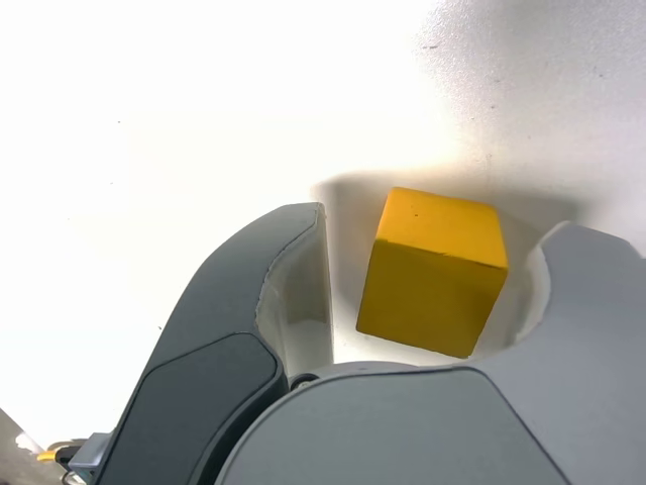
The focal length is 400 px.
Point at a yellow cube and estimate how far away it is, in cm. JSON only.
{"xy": [435, 267], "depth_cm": 12.0}
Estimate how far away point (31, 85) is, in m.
0.17
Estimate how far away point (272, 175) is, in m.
0.16
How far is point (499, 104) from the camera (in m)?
0.13
